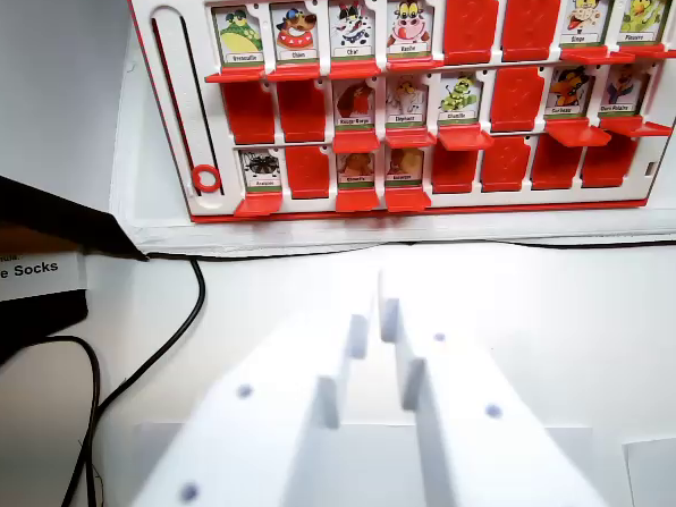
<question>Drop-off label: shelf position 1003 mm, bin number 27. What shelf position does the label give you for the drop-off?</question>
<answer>1003 mm</answer>
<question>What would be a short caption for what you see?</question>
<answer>Gripper facing an animal-card flap board</answer>
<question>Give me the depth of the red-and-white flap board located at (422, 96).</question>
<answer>23.9 cm</answer>
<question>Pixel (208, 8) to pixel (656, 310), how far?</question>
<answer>34.4 cm</answer>
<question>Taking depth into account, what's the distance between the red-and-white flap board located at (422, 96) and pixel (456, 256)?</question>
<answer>11.5 cm</answer>
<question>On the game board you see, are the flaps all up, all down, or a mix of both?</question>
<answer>A mix of both</answer>
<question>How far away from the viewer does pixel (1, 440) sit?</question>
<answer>26.8 cm</answer>
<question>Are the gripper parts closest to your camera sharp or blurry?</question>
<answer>Blurry</answer>
